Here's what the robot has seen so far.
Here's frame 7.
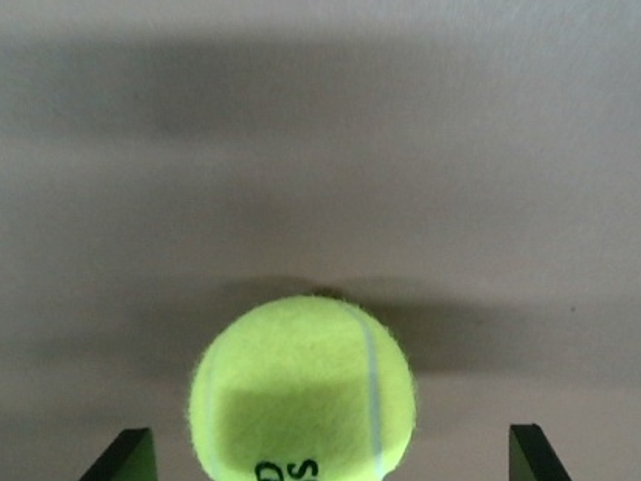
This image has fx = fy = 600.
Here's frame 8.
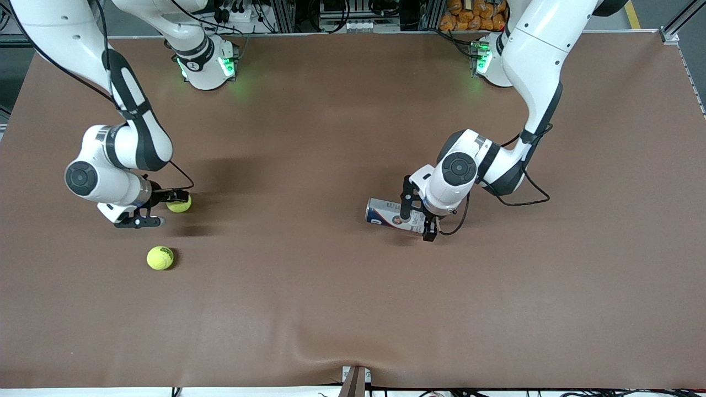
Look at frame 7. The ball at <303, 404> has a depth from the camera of 157 millimeters.
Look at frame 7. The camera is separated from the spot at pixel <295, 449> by 156 millimeters.
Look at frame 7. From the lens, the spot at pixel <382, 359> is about 170 millimeters away.
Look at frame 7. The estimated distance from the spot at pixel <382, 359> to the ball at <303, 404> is 27 millimeters.
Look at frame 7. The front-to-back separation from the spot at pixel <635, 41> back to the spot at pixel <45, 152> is 30 millimeters.
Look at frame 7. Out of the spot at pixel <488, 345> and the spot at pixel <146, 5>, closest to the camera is the spot at pixel <146, 5>.
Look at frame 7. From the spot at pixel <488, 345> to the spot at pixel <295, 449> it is 83 millimeters.
